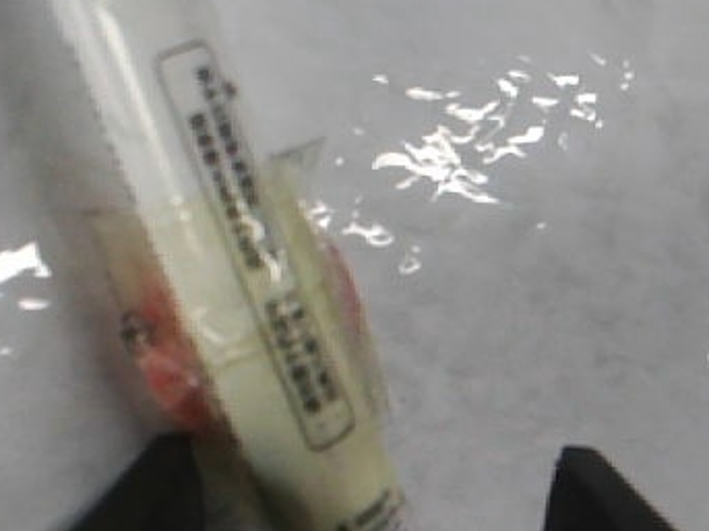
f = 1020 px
What depth would a depth sensor at the camera report for the spot at pixel (x=300, y=213)?
Answer:
approx. 10.7 centimeters
depth from camera for the spot at pixel (x=3, y=112)
Answer:
approx. 11.7 centimeters
what is distance between the spot at pixel (x=420, y=226) and the spot at pixel (x=3, y=112)
Answer:
approx. 6.2 centimeters
Can you tell how far the spot at pixel (x=187, y=224) is from the camera?
Answer:
approx. 9.6 centimeters
Range to the spot at pixel (x=523, y=360)?
Answer:
approx. 16.4 centimeters
What's the z-distance of the spot at pixel (x=373, y=3) from the camera?
Answer:
approx. 14.5 centimeters
Judging from the image, how far is the spot at pixel (x=373, y=3) from the spot at pixel (x=156, y=284)?
Answer:
approx. 5.4 centimeters
